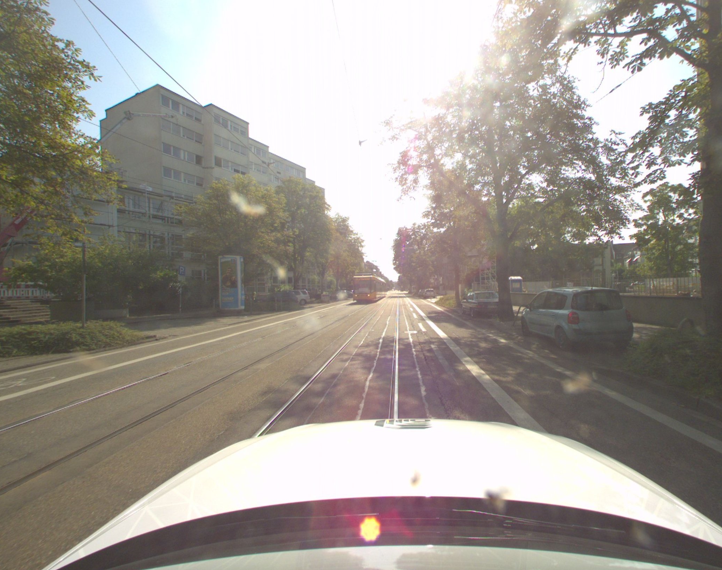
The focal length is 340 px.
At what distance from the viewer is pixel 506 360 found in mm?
6910

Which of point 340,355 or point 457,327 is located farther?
point 457,327

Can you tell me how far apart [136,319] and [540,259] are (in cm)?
4373

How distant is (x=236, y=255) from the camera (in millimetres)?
23837

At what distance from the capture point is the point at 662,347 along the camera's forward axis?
494cm

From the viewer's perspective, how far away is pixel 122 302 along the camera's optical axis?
21350 millimetres

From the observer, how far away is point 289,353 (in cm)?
828

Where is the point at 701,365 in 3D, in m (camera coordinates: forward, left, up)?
(4.27, -4.80, -1.12)

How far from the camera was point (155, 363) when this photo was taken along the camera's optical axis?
7.91m

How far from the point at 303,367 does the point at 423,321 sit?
9729mm

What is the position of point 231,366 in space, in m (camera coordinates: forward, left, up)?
(7.18, 2.55, -1.63)

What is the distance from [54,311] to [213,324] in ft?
41.9

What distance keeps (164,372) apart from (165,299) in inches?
1016

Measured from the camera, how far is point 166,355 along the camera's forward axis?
9.00 meters

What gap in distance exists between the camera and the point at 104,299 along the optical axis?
21583mm

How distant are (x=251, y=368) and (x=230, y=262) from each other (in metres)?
18.1

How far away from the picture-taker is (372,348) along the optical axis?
851cm

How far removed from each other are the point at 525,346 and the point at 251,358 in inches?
273

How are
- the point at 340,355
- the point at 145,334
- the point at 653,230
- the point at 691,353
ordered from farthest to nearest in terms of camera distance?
the point at 653,230 > the point at 145,334 > the point at 340,355 > the point at 691,353

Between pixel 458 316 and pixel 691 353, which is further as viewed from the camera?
pixel 458 316

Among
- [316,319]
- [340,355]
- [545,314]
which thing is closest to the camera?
[340,355]

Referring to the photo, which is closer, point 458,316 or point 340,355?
point 340,355

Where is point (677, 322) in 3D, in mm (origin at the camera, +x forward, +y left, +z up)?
(5254, -5435, -644)
